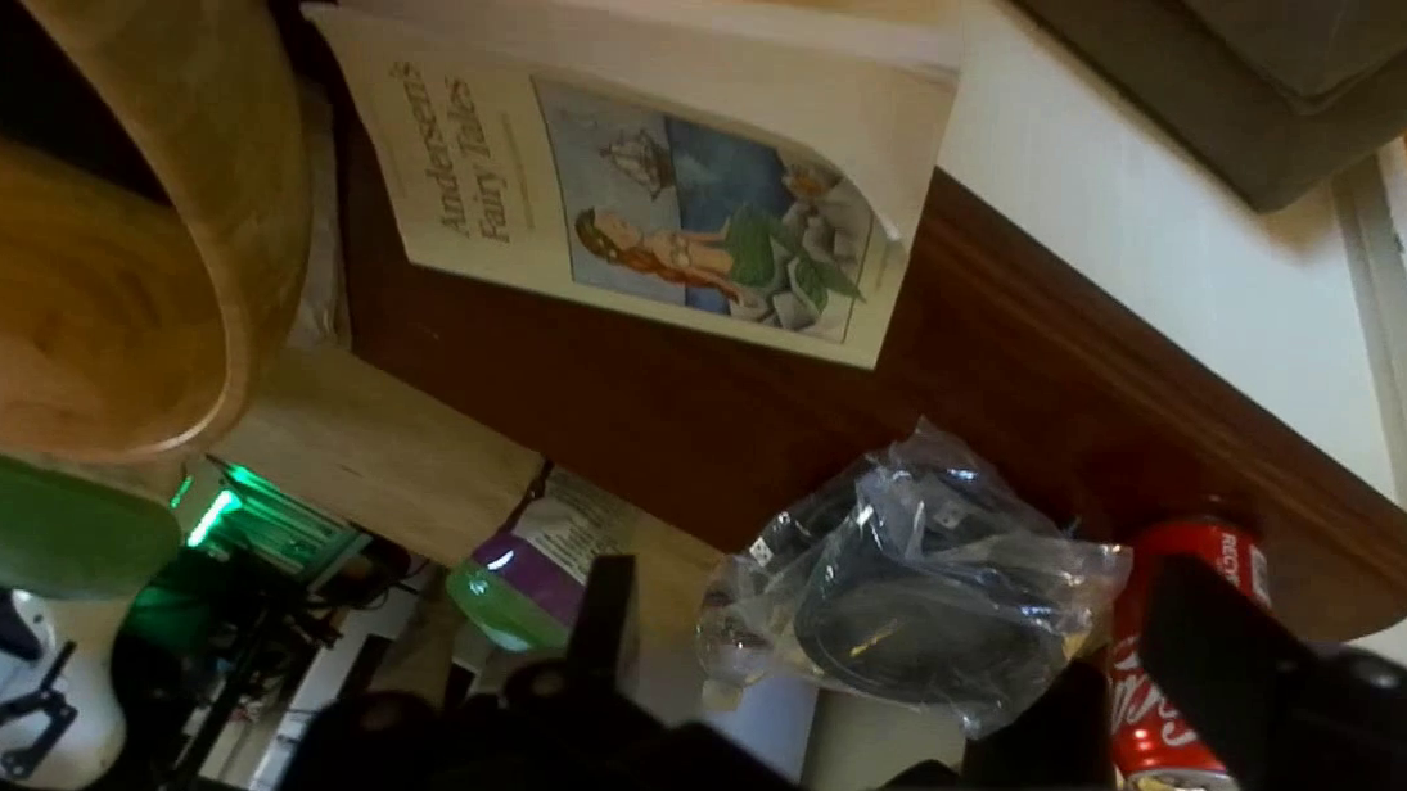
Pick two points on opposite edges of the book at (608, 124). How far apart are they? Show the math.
Physical size ≈ 20.0 cm
Endpoints: (340, 65), (924, 194)
Apparent size = √((924 − 340)² + (194 − 65)²) = 598 px
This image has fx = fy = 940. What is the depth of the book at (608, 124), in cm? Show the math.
Distance = focal length × physical size ÷ apparent size = 940 × 20.0 ÷ 598 = 31.4 cm
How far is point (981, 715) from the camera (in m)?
0.476
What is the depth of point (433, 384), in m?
0.500
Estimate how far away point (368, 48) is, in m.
0.310
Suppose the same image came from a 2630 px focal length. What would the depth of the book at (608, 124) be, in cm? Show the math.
Distance = focal length × physical size ÷ apparent size = 2630 × 20.0 ÷ 598 = 88.0 cm
